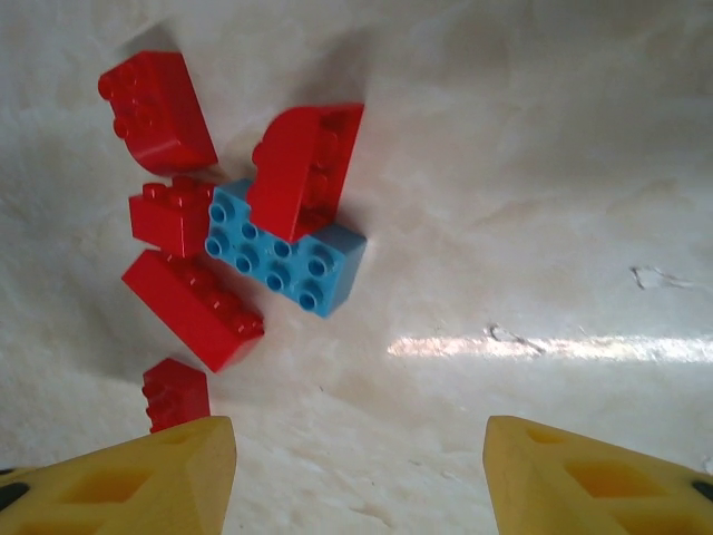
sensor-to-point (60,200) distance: 26.3 cm
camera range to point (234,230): 18.1 cm
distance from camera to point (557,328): 15.5 cm
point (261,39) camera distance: 16.6 cm
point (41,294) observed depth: 31.6 cm
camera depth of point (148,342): 27.6 cm
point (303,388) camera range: 22.6 cm
